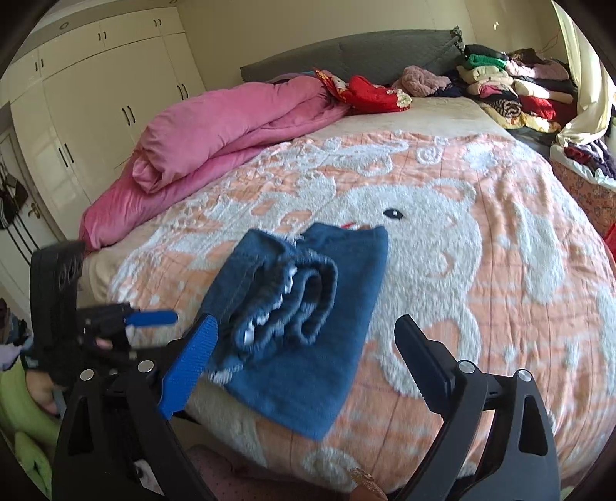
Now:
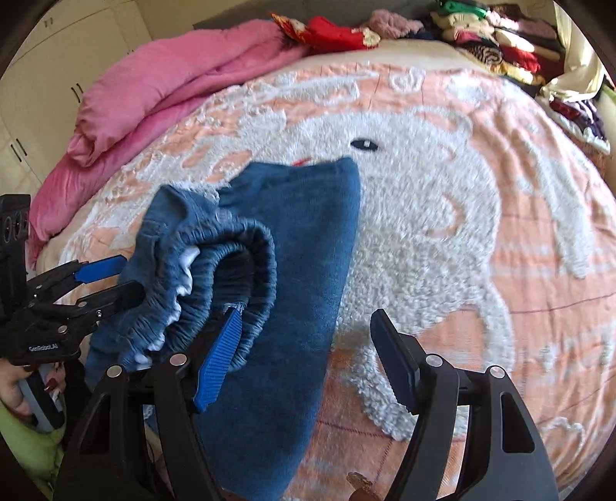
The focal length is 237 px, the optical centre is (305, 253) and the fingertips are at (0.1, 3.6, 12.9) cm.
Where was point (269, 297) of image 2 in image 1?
[331, 302]
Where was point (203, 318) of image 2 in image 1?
[294, 309]
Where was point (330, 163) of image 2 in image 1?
[370, 228]
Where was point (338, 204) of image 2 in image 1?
[374, 258]
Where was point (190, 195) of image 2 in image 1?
[279, 239]
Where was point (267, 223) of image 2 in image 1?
[335, 262]
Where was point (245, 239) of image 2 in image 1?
[322, 269]
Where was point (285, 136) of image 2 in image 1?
[336, 202]
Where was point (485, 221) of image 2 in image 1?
[467, 269]
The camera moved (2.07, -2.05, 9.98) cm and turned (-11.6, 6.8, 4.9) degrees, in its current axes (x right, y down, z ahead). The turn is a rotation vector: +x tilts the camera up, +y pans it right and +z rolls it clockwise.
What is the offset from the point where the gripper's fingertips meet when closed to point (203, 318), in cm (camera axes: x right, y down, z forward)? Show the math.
Match in image 1: (294, 309)
Lens distortion: too large to triangulate
Estimated depth ≈ 11.2 cm
Right of the camera ≈ -5.3 cm
Down from the camera ≈ 3.3 cm
From the fingertips = (right, down, depth) - fingertips = (-5.3, 3.3, 11.2) - (0.1, 3.6, 12.9) = (-5.4, -0.3, -1.7) cm
Between the fingers? no
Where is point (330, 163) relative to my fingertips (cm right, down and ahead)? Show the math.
Match in image 1: (370, 228)
Lens distortion: too large to triangulate
Estimated depth ≈ 17.2 cm
Right of the camera ≈ 1.9 cm
Down from the camera ≈ -7.0 cm
From the fingertips = (right, down, depth) - fingertips = (1.9, -7.0, 17.2) - (0.1, 3.6, 12.9) = (1.8, -10.6, 4.3) cm
Between the fingers? no
